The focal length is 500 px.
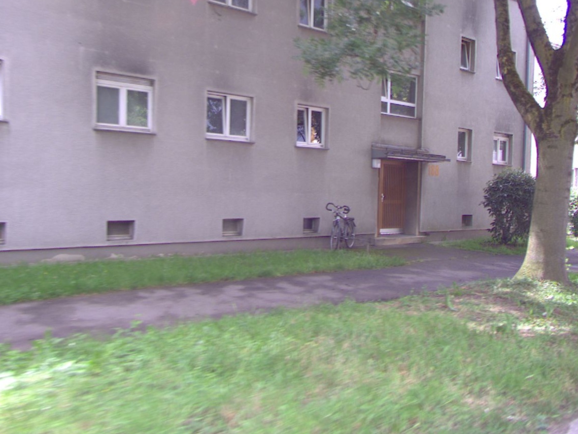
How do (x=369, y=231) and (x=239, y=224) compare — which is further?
(x=369, y=231)

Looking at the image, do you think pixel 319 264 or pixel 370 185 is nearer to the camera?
pixel 319 264

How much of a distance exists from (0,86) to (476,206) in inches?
541

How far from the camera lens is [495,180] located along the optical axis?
15082 mm

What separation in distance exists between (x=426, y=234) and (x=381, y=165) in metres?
2.38

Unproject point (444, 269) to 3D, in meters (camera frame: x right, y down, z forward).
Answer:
(3.05, 0.98, 10.03)

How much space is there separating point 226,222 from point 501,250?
285 inches

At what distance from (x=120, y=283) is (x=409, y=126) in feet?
33.1

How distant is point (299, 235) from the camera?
484 inches

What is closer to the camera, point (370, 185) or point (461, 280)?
point (461, 280)

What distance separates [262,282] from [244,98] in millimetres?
5053

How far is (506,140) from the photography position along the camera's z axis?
58.7 ft

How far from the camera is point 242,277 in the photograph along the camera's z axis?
26.8 feet

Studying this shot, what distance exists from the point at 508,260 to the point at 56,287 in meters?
9.32

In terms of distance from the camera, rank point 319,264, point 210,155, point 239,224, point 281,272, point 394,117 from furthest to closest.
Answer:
point 394,117 → point 239,224 → point 210,155 → point 319,264 → point 281,272

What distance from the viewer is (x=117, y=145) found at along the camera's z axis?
9498 millimetres

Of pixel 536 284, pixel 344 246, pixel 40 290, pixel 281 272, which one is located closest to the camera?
pixel 40 290

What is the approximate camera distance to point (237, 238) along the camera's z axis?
37.0ft

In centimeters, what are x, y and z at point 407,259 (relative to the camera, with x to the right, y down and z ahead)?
(253, 87, 1092)

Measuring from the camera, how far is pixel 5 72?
8.33m

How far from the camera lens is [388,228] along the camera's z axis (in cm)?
1487

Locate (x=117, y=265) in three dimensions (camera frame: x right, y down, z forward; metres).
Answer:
(-2.89, 0.77, 8.43)

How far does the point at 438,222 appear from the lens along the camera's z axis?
50.4 ft
